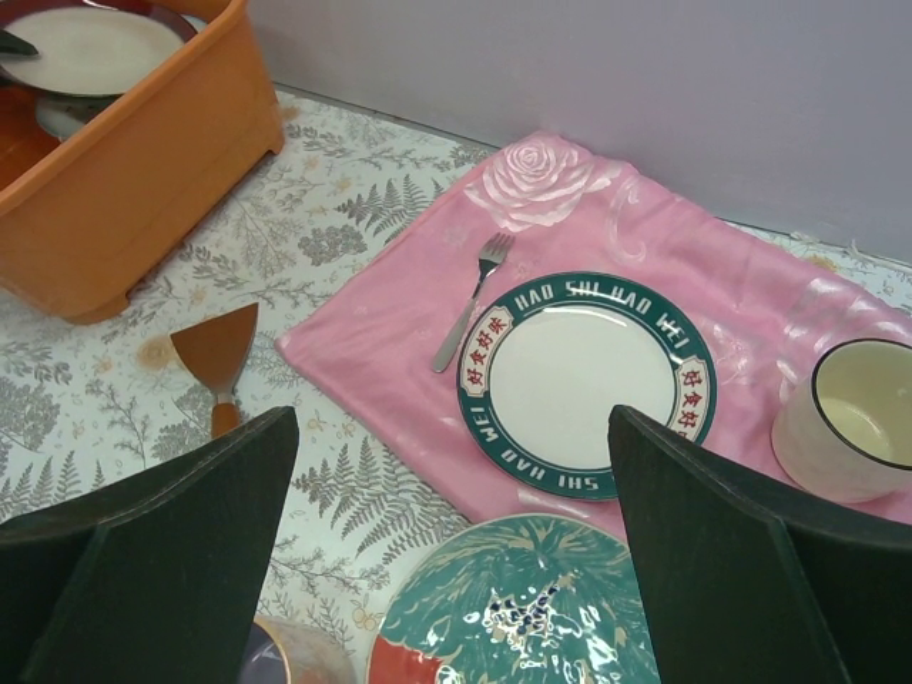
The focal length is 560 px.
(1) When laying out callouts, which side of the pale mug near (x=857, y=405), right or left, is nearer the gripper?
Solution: Left.
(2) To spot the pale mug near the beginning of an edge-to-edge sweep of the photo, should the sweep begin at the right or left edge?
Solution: Right.
